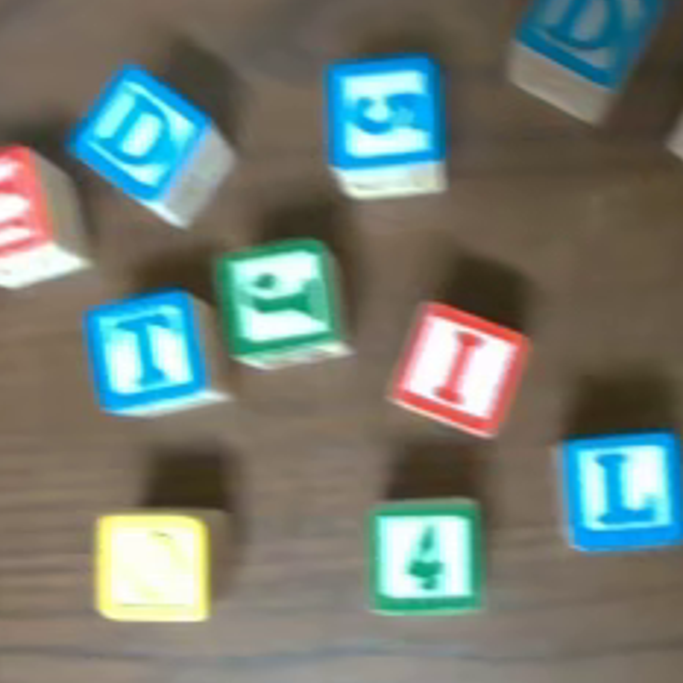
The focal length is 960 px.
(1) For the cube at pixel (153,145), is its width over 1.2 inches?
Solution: Yes
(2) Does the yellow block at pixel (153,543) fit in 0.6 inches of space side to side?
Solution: No
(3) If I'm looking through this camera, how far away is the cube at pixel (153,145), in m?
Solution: 0.272 metres
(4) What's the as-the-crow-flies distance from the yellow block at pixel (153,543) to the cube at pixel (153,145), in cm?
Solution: 11.4 centimetres
